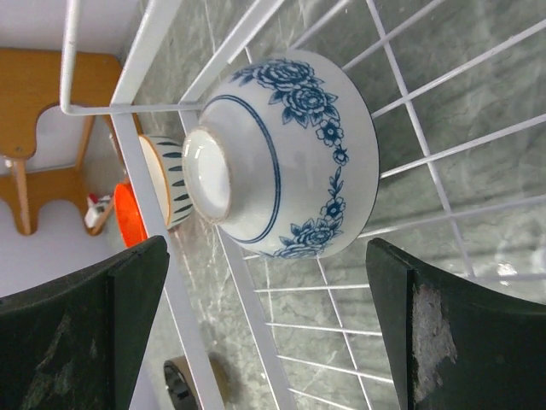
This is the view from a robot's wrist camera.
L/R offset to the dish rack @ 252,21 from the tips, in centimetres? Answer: left by 1.2 cm
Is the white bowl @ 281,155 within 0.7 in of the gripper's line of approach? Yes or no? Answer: no
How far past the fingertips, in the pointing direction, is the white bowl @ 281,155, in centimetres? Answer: 2.4 cm
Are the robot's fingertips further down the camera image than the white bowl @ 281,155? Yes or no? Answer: yes
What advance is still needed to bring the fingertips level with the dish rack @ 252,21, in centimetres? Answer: 11.9 cm
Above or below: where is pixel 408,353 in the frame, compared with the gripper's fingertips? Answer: below
